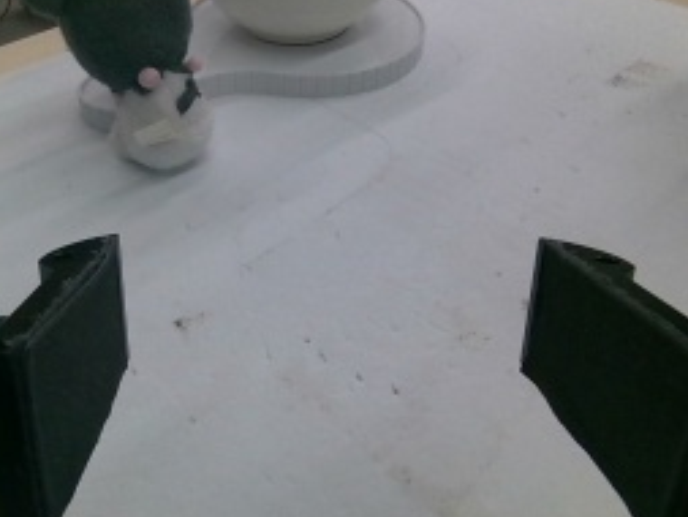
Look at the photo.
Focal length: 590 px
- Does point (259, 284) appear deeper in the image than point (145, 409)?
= yes
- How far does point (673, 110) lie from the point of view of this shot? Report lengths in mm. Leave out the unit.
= 385
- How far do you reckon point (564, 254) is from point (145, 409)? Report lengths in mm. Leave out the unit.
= 162
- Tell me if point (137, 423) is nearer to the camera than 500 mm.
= yes
